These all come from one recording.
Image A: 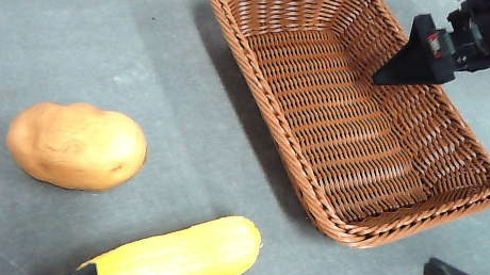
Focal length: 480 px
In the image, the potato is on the left.
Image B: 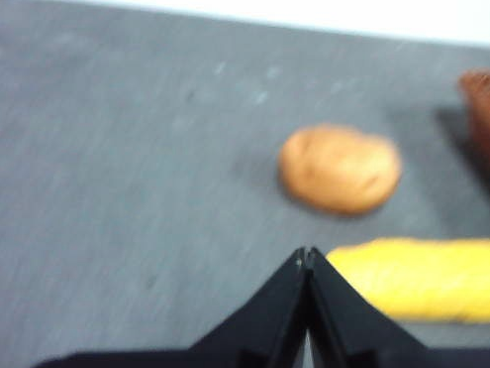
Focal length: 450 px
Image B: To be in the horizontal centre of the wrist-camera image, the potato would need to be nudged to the left.
